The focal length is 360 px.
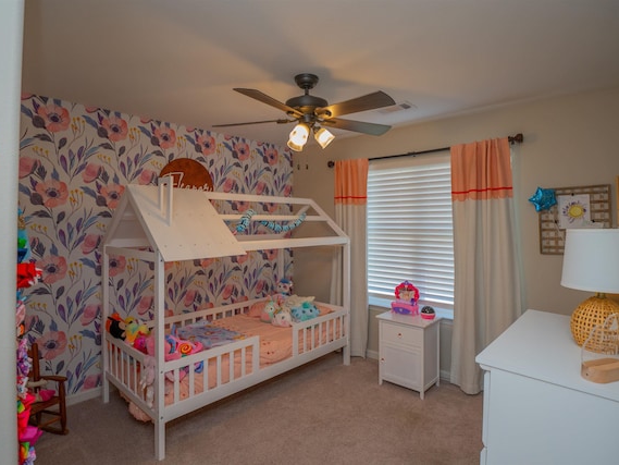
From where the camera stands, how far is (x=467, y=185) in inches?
123

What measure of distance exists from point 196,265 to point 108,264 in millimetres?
829

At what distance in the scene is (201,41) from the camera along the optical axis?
193cm

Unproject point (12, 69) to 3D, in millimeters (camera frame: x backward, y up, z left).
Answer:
(-742, 333, 605)

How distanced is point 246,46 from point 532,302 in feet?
9.25

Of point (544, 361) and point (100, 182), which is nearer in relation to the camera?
point (544, 361)

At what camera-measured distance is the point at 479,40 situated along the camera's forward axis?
191cm

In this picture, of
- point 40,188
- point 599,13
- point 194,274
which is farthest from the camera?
point 194,274

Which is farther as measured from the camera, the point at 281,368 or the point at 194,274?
the point at 194,274

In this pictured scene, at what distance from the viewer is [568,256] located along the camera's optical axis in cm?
152

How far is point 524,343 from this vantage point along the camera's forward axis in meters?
1.57

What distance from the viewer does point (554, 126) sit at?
9.04 feet

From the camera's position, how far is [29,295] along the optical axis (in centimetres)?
276

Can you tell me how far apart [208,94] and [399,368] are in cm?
278

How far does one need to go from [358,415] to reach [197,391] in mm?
1226

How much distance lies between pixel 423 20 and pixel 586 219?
77.8 inches

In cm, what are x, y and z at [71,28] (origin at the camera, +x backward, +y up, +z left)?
(-181, 102, 119)

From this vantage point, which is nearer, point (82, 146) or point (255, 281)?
point (82, 146)

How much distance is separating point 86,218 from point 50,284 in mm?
584

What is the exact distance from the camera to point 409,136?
141 inches

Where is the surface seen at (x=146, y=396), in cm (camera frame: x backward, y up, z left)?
(-244, -111, 110)

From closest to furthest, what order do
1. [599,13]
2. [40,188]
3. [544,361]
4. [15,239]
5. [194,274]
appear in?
[15,239] < [544,361] < [599,13] < [40,188] < [194,274]

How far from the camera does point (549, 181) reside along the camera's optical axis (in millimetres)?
2782
